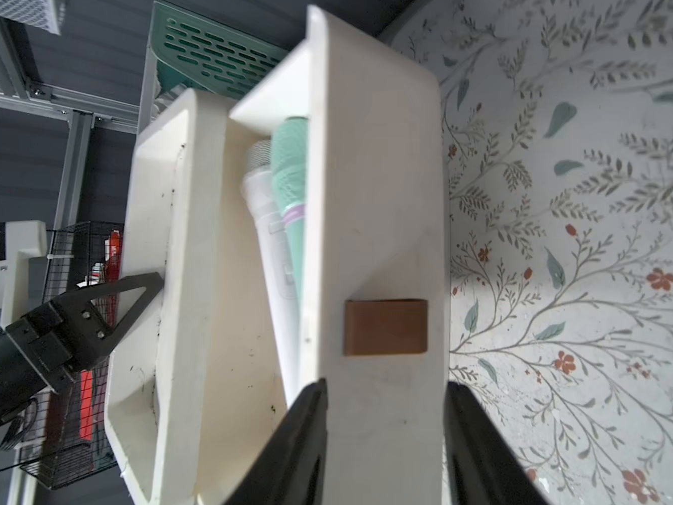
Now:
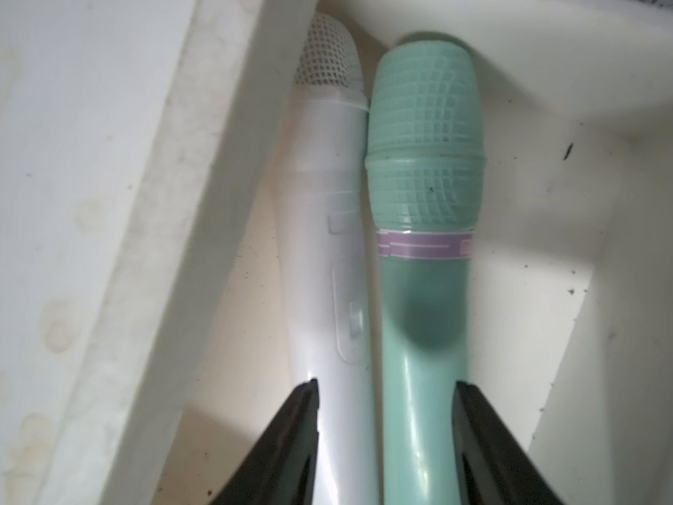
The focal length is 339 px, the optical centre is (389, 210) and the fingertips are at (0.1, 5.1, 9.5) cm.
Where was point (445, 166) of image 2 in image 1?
[283, 174]
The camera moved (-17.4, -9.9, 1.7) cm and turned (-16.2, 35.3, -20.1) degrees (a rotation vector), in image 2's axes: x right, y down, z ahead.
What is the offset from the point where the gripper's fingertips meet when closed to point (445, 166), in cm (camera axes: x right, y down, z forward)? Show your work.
Match in image 1: (283, 174)
Lens distortion: small
Corrected for the turn = (283, 174) rotated by (16.2, -35.3, 20.1) degrees = (-27, -101)
Parallax in x = -27 - 445 = -472 px
Pixels from centre = -27 - 389 = -416 px
Depth = (focal length * move right - pixels from centre * move ahead) / parallax = (339 * (-17.4) - (-416) * 1.7) / (-472) = (-5898.6 - (-707.2)) / (-472) = -5191.4 / (-472) = 11.0 cm
Right of the camera = (x - centre x) * depth / focal length = (445 - 389) * 11.0 / 339 = 1.8 cm
Down from the camera = (y - centre y) * depth / focal length = (166 - 210) * 11.0 / 339 = -1.4 cm
Offset = (right, down, depth) - fingertips = (1.8, -1.4, 11.0) - (0.1, 5.1, 9.5) = (1.7, -6.5, 1.5) cm
Is that point where the fingertips would close? no
